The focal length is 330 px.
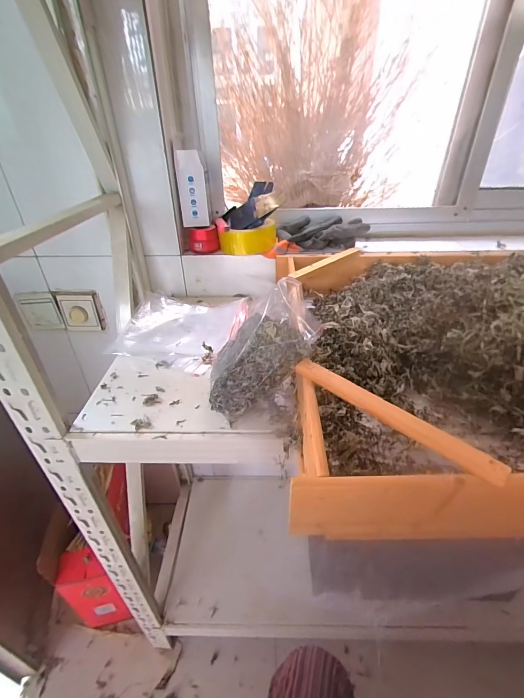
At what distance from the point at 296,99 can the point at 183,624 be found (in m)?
1.27

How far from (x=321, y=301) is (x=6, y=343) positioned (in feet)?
1.53

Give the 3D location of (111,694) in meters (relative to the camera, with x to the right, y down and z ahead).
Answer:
(-0.356, 0.817, 0.787)

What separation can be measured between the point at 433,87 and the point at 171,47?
0.57 metres

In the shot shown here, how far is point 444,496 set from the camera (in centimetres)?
26.2

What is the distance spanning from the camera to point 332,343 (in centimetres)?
50.2

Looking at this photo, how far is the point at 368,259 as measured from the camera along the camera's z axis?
0.67m

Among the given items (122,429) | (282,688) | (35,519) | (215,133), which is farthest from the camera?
(35,519)

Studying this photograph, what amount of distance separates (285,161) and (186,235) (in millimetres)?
381

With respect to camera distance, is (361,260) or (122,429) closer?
(122,429)

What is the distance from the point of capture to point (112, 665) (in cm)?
83.0

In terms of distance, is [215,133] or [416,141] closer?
[215,133]

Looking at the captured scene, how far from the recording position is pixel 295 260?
669 mm

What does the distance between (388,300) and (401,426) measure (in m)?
0.34

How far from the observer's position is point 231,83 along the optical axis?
0.80 meters

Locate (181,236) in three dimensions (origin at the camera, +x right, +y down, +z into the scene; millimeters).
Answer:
(-167, -233, 690)

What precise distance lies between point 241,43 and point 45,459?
0.94 metres

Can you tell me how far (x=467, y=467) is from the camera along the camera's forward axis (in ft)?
0.85

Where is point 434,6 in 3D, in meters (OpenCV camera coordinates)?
(0.362, -0.721, 0.700)

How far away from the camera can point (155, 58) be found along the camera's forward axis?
22.85 inches

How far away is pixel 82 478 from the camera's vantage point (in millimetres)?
460

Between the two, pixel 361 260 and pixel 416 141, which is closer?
pixel 361 260

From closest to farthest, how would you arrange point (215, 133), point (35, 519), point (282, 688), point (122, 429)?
point (122, 429), point (282, 688), point (215, 133), point (35, 519)
